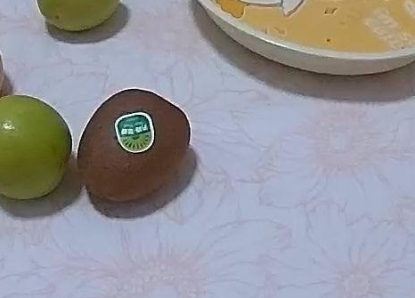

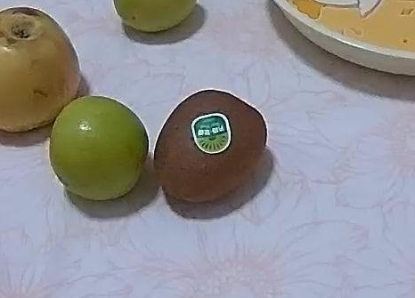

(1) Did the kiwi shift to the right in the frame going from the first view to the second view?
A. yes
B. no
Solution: A
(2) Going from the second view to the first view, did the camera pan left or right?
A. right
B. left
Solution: A
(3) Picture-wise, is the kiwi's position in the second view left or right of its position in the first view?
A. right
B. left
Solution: A
